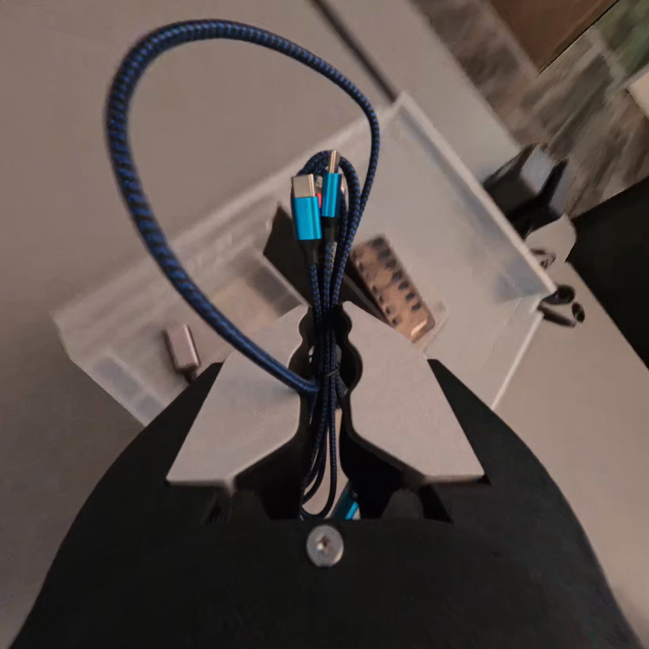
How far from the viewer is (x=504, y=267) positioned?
0.286 meters

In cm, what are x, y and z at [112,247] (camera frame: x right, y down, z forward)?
(-15.9, -5.8, 23.9)

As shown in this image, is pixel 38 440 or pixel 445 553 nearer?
pixel 445 553

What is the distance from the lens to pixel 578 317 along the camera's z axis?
1.652 ft

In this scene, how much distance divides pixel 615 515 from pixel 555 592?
1.932ft

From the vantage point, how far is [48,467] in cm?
19.9

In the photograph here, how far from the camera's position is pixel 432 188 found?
39.2cm

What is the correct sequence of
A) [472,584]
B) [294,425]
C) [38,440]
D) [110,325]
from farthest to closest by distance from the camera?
[38,440] → [110,325] → [294,425] → [472,584]

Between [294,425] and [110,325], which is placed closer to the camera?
[294,425]

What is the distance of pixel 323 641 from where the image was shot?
4.1 centimetres

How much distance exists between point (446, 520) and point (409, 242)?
33.5cm

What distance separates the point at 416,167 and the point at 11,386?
431mm

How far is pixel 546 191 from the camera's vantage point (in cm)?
38.1

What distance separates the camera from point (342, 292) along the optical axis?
230mm

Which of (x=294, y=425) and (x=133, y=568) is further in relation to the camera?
(x=294, y=425)

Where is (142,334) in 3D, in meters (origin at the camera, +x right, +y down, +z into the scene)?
(-0.133, 0.007, 0.233)

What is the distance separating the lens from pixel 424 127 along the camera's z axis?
0.254m

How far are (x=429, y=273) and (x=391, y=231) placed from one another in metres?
0.065

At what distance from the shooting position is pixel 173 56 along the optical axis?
0.291 meters

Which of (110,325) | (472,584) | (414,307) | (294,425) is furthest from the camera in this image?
(414,307)

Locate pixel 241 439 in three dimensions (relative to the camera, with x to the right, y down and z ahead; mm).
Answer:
(-19, 26, 72)

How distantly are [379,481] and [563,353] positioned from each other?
1.712ft

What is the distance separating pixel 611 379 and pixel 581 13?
96.90 inches
